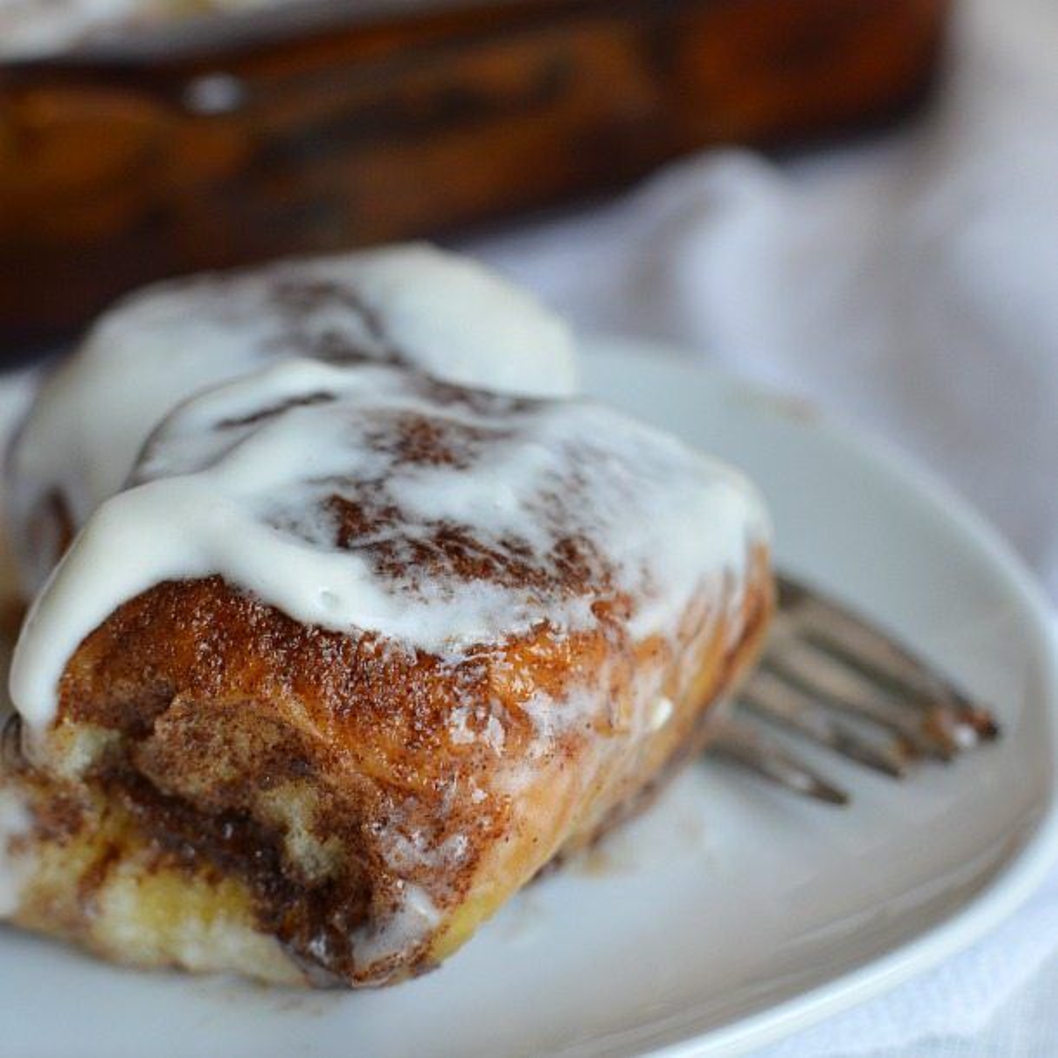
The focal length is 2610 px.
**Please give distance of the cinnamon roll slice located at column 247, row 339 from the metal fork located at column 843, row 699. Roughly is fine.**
3 in.

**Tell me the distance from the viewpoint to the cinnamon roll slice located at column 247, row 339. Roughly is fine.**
13 in.

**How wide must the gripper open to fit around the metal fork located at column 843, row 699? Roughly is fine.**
1 in.

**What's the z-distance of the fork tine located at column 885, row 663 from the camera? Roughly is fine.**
13 in.

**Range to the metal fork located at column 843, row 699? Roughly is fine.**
13 in.

